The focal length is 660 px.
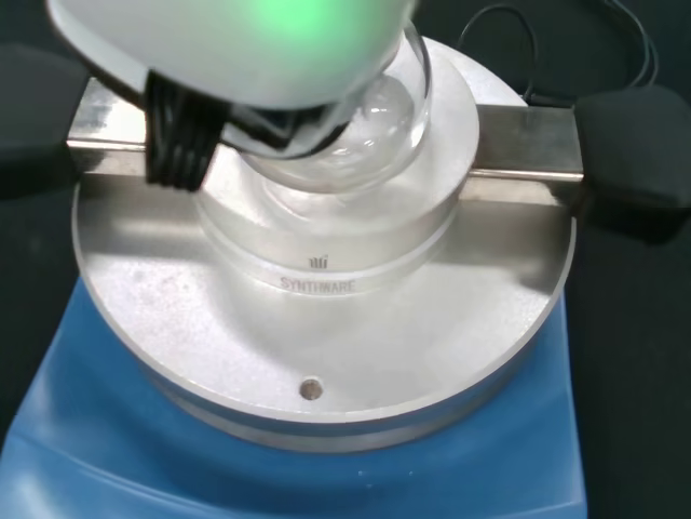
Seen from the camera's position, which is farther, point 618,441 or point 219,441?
point 618,441

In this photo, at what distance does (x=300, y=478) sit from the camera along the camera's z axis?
0.179 metres

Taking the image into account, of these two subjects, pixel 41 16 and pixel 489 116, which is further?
pixel 41 16

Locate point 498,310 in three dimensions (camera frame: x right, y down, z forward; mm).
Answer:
(40, 13, 176)

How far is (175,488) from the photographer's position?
0.572 feet

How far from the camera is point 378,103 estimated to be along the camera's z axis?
15.0 cm

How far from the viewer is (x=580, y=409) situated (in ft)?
0.835

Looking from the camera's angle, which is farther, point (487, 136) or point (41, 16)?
point (41, 16)

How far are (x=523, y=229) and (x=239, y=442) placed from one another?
9.9 centimetres

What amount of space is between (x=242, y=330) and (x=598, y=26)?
31.1 centimetres

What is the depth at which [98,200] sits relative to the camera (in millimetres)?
185

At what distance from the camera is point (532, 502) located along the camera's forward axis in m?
0.180

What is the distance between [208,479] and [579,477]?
0.101 m

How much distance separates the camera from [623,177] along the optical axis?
167 millimetres

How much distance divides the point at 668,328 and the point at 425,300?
6.00 inches

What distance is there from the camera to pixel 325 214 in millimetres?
157

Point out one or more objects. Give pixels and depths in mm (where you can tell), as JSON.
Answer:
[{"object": "flask", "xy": [356, 129]}, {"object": "plate", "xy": [324, 314], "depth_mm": 171}]

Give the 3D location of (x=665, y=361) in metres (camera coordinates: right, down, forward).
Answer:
(0.128, 0.041, 0.268)
